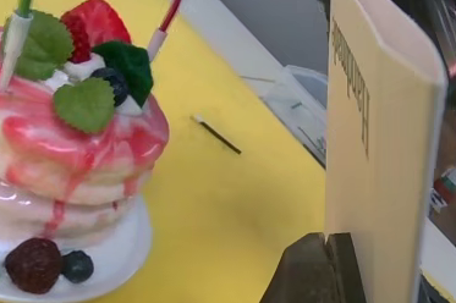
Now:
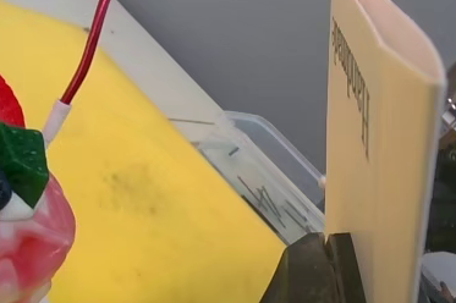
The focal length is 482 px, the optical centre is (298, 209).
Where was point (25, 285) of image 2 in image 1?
[136, 163]
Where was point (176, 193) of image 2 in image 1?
[244, 136]
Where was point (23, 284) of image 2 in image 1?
[136, 162]
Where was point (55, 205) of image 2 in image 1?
[155, 112]
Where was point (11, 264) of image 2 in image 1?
[128, 145]
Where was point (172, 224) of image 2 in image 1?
[240, 160]
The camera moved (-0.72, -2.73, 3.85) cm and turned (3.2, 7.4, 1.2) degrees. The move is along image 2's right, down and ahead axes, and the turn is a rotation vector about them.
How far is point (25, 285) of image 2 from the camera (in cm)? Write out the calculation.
In image 1: (136, 163)
Lens distortion: small
With the camera's turn undone = (136, 163) rotated by (-3.2, -7.4, -1.2) degrees = (63, 193)
Disparity in y = 193 - 285 = -92 px
Pixels from centre = 193 - 209 = -16 px
Depth = (focal length * move down - pixels from centre * move ahead) / disparity = (482 * (-2.73) - (-16) * 3.85) / (-92) = (-1315.86 - (-61.6)) / (-92) = -1254.26 / (-92) = 13.6 cm
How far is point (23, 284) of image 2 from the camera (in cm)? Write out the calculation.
In image 1: (136, 162)
Lens distortion: small
With the camera's turn undone = (136, 162) rotated by (-3.2, -7.4, -1.2) degrees = (63, 192)
Disparity in y = 192 - 284 = -92 px
Pixels from centre = 192 - 209 = -17 px
Depth = (focal length * move down - pixels from centre * move ahead) / disparity = (482 * (-2.73) - (-17) * 3.85) / (-92) = (-1315.86 - (-65.45)) / (-92) = -1250.41 / (-92) = 13.6 cm
